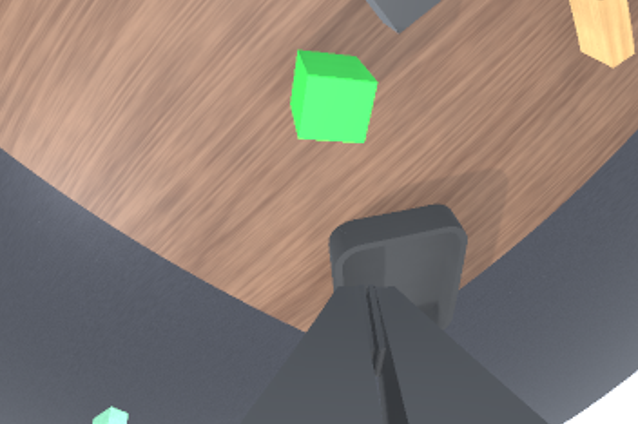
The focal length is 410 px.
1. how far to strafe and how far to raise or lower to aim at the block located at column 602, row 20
Right by 23.4 cm; up by 7.4 cm.
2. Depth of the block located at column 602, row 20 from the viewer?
27.8 cm.
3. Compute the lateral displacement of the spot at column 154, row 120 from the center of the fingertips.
Left by 14.2 cm.
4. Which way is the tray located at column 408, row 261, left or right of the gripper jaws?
Right.
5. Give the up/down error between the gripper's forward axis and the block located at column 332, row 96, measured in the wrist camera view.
Up by 0.6 cm.
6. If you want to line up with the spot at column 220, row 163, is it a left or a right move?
Left.
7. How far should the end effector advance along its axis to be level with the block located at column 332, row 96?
19.0 cm.
